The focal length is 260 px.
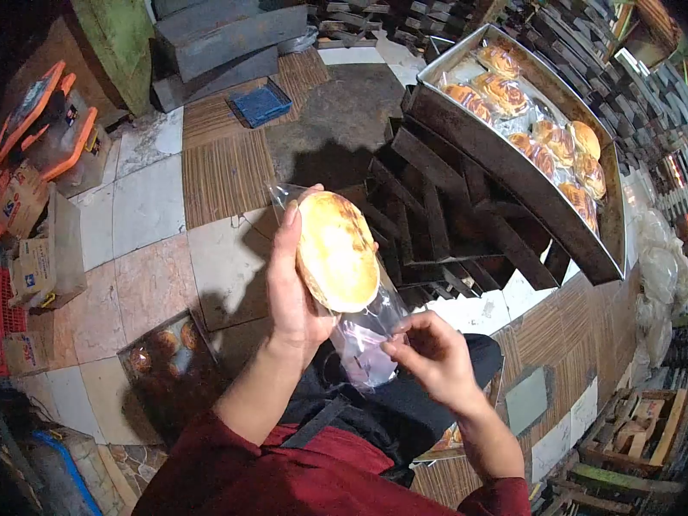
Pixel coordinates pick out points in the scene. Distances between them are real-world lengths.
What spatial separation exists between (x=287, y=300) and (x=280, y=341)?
0.04 m

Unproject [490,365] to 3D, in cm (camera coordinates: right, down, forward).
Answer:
(31.9, 23.4, 47.6)

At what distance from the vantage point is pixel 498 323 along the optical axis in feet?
3.17

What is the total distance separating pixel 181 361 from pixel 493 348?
94.0cm

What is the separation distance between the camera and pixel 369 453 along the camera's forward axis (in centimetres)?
36.1

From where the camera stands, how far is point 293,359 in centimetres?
22.3

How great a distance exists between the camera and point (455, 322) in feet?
3.21

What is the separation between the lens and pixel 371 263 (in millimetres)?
243

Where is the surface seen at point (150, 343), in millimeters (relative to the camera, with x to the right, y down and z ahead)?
(-690, 305, 718)

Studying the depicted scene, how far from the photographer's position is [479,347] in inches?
19.79

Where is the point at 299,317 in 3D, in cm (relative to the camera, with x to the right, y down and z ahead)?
(-3.5, 4.7, 20.4)

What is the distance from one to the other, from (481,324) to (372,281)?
3.089ft

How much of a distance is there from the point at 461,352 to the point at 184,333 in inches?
34.10

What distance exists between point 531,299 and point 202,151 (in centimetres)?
165.5

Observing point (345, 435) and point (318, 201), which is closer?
point (318, 201)

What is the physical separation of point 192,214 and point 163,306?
366 mm

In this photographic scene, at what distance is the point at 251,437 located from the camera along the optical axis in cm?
25.0

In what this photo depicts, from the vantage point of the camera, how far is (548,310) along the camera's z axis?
1008 millimetres

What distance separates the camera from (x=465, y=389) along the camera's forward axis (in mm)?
226
